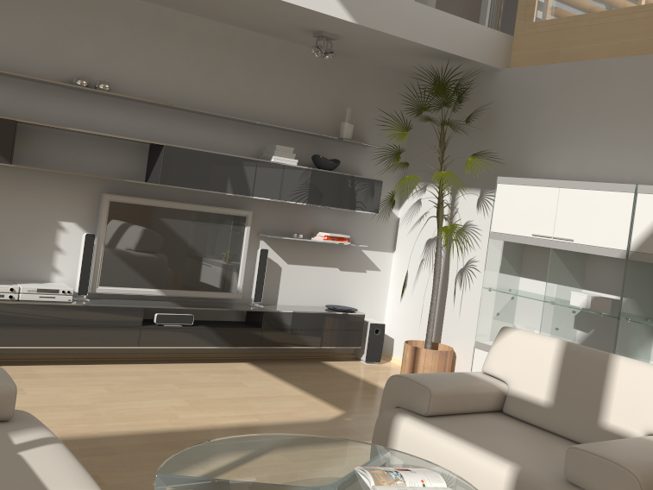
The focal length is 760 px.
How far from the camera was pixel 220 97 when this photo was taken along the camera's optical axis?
20.2 feet

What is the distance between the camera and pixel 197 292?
6.15 meters

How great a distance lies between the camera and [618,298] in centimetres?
521

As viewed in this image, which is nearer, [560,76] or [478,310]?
[560,76]

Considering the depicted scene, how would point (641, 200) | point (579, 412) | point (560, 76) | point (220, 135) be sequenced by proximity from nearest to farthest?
point (579, 412), point (641, 200), point (560, 76), point (220, 135)

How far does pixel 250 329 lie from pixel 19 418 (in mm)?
3285

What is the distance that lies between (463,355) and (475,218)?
116cm

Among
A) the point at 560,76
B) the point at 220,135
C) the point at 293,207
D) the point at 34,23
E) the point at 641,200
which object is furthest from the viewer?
the point at 293,207

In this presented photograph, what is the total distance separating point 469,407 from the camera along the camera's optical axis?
3805 millimetres

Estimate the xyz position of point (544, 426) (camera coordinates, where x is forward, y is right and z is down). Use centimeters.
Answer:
(366, 105, 87)

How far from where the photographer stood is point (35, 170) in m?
5.47

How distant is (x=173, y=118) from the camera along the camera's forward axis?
5.97 metres

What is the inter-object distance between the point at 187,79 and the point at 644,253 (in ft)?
11.8

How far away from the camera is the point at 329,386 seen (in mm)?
5882

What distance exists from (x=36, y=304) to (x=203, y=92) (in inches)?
80.1

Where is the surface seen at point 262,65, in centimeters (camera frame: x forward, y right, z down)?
(633, -53, -148)

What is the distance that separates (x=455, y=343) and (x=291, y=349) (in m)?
1.44

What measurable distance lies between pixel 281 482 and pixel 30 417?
40.3 inches

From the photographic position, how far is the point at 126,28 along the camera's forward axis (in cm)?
569

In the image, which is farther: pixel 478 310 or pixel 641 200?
pixel 478 310

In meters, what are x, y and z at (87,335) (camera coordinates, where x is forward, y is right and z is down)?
(5.51, -1.67, 0.63)

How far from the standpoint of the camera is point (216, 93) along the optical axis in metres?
6.14

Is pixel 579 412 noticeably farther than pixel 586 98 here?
No
